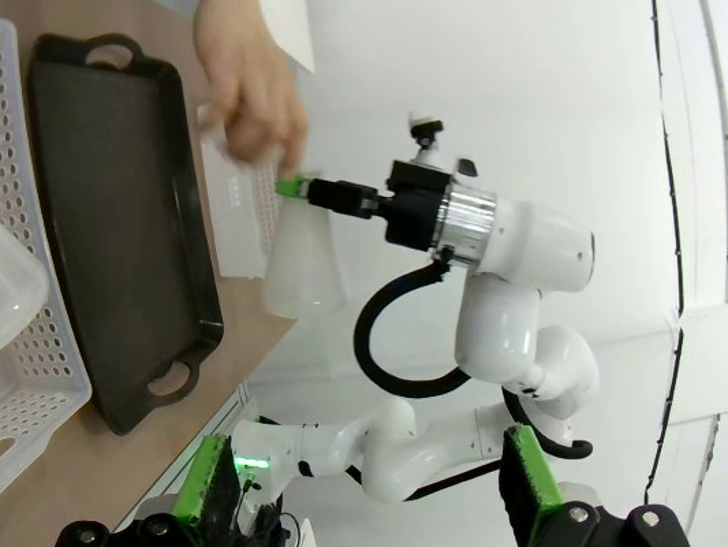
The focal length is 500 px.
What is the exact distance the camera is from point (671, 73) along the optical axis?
1.391 metres

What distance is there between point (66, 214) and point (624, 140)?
1631mm

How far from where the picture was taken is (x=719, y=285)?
1485 millimetres

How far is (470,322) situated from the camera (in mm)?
565

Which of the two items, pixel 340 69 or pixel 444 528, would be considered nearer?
pixel 340 69

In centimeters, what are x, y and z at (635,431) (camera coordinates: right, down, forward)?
(105.4, 59.8, 164.3)

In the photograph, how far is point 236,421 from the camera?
1018 mm

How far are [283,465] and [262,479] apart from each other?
6.2 cm

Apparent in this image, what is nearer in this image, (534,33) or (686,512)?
(534,33)

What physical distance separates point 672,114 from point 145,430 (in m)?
1.764

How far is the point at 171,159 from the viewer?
0.619 metres

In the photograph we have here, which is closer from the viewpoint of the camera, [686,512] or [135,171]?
[135,171]

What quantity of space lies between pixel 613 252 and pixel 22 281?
5.522 ft

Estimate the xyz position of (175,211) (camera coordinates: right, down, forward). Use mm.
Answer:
(-251, -85, 626)

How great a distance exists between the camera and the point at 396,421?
3.151ft

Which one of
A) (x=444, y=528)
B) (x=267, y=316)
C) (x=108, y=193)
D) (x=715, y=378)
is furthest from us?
(x=444, y=528)

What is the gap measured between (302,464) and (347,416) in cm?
83.4

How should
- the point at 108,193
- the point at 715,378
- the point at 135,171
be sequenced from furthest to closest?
1. the point at 715,378
2. the point at 135,171
3. the point at 108,193

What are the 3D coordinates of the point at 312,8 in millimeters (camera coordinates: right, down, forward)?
(-177, -932, 1566)

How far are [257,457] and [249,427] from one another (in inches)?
2.90

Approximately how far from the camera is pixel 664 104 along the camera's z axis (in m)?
1.423

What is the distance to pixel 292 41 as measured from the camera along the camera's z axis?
1.382m

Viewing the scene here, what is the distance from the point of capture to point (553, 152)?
153.5cm
